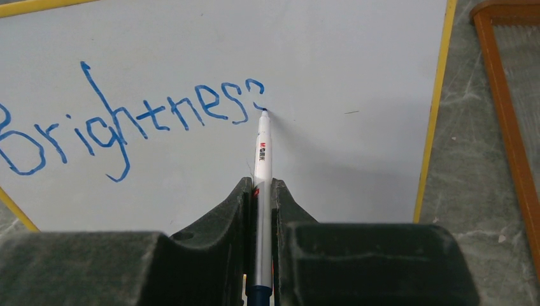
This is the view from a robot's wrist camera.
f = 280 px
Q: How far off is the marker at pixel 262,153 from whoever took this picture?
A: about 163 mm
Q: Can you tell me which is farther away, the surface at 140,58 or the surface at 284,197?
A: the surface at 140,58
Q: Let me know whether the surface at 258,104 is farther from the camera than 130 mm. Reply YES or NO.
A: YES
Q: distance the marker at pixel 262,153 and the surface at 284,197
A: about 52 mm
